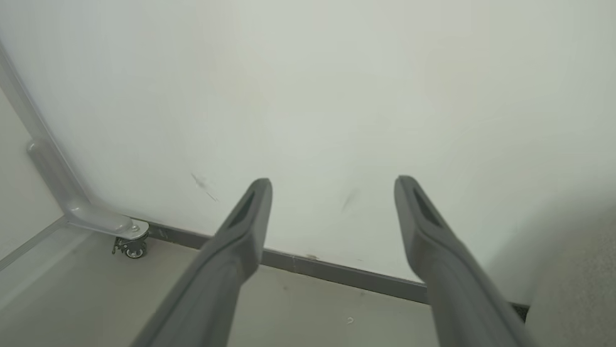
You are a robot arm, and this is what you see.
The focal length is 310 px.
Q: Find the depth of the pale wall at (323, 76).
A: 35.7cm
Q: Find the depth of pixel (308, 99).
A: 38.0cm
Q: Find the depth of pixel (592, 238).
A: 26.3cm
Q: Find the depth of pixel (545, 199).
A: 33.9cm
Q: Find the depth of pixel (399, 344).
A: 47.1cm
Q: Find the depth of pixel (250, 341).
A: 49.7cm
